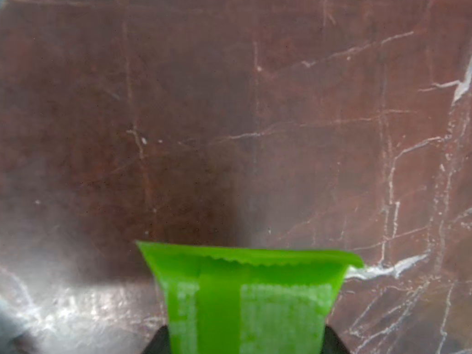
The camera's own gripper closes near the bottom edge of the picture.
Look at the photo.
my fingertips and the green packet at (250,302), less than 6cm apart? Yep.
